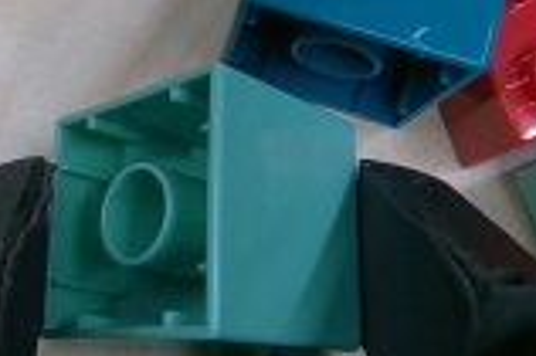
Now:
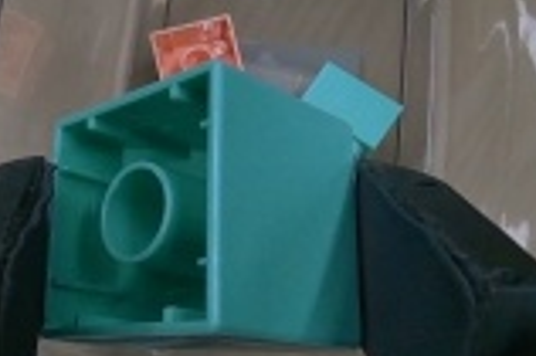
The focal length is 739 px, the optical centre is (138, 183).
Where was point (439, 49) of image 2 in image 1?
out of view
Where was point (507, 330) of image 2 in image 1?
on the gripper
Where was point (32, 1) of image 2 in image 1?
out of view
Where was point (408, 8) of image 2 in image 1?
out of view
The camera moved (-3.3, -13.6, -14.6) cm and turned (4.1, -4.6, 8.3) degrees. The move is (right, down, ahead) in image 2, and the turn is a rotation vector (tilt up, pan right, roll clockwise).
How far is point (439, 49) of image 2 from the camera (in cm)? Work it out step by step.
Match in image 1: out of view, so can't triangulate
Depth: about 30.0 cm
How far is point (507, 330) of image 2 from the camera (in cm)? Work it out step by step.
Match in image 1: it moves with the camera, so can't triangulate
Depth: about 7.1 cm
